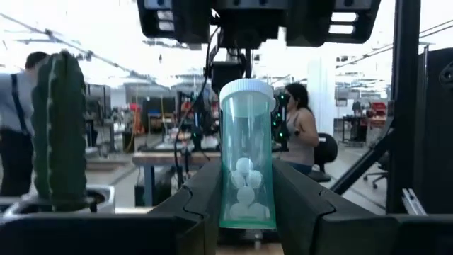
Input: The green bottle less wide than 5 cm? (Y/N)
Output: Y
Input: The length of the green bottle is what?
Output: Approximately 6.5 cm
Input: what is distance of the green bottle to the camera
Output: Approximately 9.9 cm
